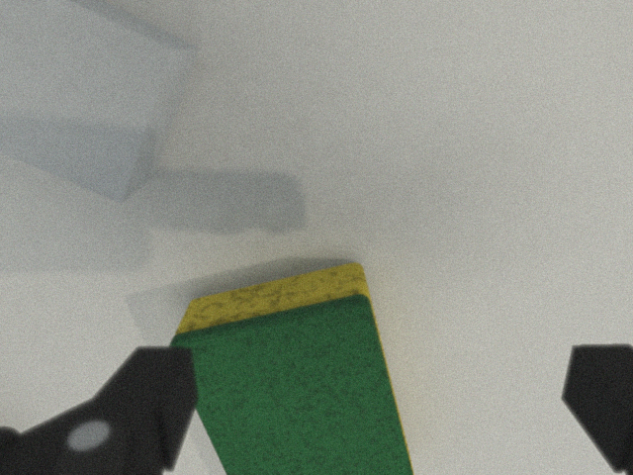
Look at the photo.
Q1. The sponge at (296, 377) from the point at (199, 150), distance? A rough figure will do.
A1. Around 72 millimeters.

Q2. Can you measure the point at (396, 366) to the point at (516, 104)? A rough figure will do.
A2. ~95 millimeters

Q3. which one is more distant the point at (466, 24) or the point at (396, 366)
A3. The point at (396, 366), it's more distant.

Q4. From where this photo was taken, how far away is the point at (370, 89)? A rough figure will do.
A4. The camera is 128 millimeters from the point at (370, 89).

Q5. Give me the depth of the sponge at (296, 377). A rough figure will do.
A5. 134 millimeters.

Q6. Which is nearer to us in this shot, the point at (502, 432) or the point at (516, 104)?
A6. The point at (516, 104) is in front.

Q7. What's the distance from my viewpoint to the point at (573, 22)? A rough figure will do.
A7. 122 millimeters or so.

